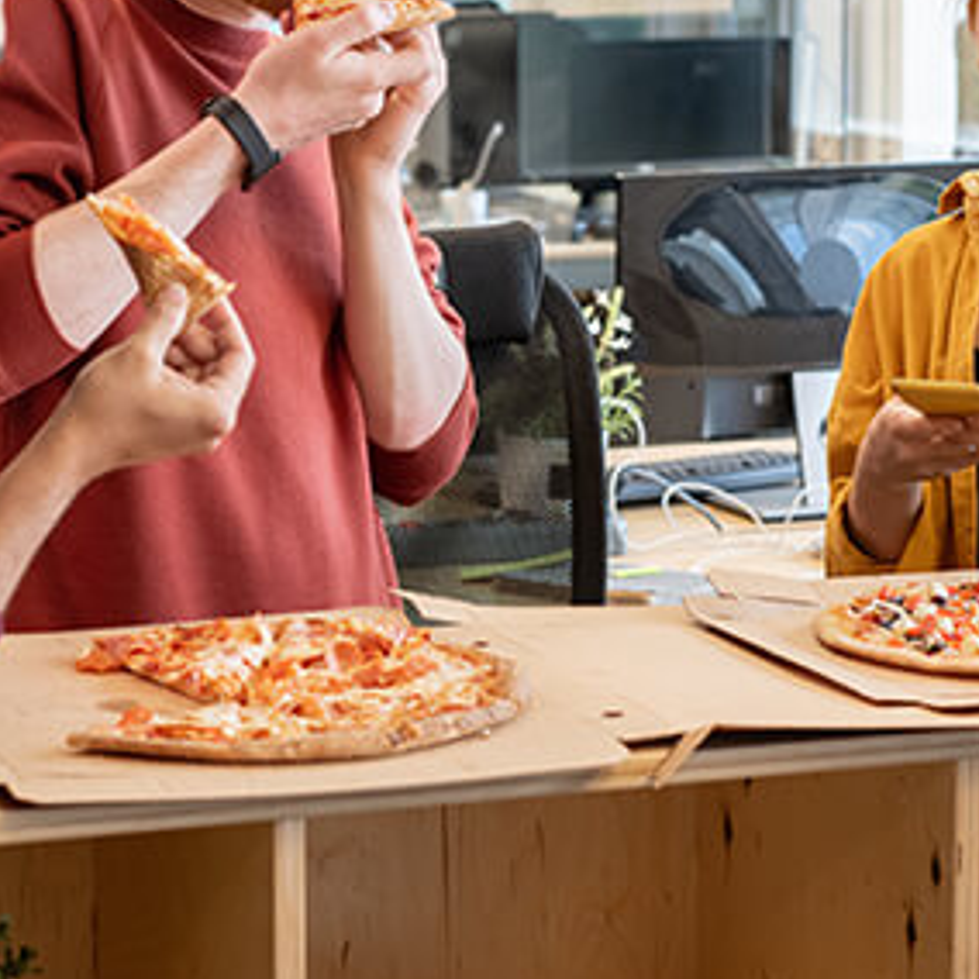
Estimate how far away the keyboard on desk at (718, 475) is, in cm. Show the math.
Opposite edges: (610, 476), (799, 466)
Real size ≈ 25.9 cm
Apparent size = √((799 - 610)² + (476 - 466)²) = 189 px
Focal length ≈ 3010 px
Distance from the camera = focal length · real size / apparent size = 3010 · 25.9 / 189 = 412.5 cm
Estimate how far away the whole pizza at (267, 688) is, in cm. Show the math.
Opposite edges: (71, 737), (518, 708)
Real size ≈ 27.7 cm
Apparent size = √((518 - 71)² + (737 - 708)²) = 448 px
Distance from the camera = focal length · real size / apparent size = 3010 · 27.7 / 448 = 186.1 cm
